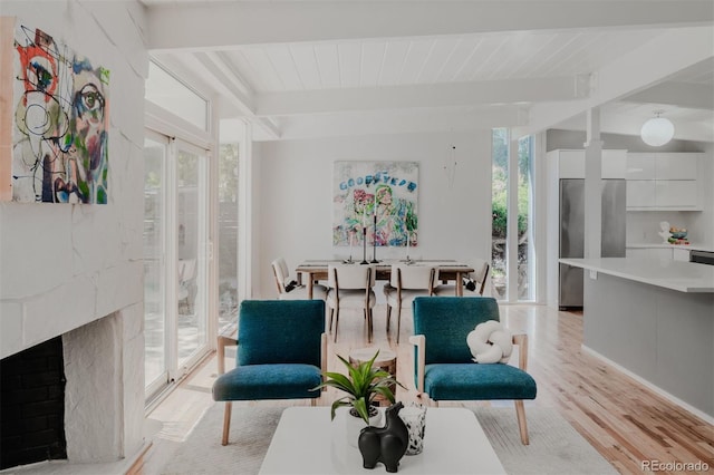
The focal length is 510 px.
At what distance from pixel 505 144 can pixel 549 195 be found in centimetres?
98

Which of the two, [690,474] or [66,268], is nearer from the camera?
[66,268]

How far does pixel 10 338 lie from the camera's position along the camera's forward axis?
1.73m

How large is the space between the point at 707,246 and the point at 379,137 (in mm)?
4847

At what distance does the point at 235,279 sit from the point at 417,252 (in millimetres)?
2615

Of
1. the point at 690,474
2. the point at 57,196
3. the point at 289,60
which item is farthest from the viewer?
the point at 289,60

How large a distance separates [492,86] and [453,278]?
204 centimetres

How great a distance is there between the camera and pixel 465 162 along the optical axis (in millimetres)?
7406

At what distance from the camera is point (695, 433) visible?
10.00ft

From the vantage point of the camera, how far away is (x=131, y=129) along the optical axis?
2.67m

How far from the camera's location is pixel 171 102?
3703 mm

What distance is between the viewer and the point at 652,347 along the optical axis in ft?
12.8

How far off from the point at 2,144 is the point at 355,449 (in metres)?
1.65

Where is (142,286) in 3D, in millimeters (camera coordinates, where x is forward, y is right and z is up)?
(2844, -1195, -270)

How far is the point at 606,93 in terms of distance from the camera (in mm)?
4688

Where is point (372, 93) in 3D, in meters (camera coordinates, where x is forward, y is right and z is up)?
(4.99, 0.15, 1.41)

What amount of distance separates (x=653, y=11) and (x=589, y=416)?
2443mm

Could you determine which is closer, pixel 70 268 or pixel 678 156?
pixel 70 268

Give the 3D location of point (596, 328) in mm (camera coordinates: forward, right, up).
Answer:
(4766, 2231, -848)

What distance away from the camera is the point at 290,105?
16.8ft

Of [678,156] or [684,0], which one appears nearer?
[684,0]

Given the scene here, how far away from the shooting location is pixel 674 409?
3441 mm

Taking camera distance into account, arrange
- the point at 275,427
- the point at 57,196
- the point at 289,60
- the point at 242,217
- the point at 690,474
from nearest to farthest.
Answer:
the point at 57,196 → the point at 690,474 → the point at 275,427 → the point at 289,60 → the point at 242,217
